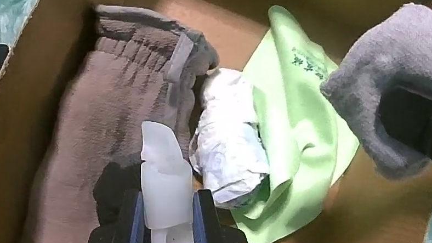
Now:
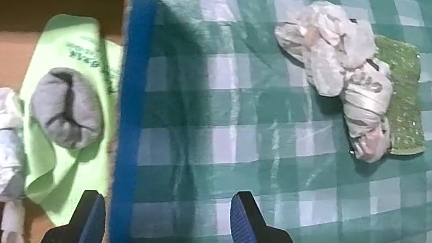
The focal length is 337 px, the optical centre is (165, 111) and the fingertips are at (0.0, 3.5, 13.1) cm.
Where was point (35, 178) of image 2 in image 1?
[269, 192]
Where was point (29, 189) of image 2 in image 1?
[253, 202]
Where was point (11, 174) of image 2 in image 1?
[257, 181]
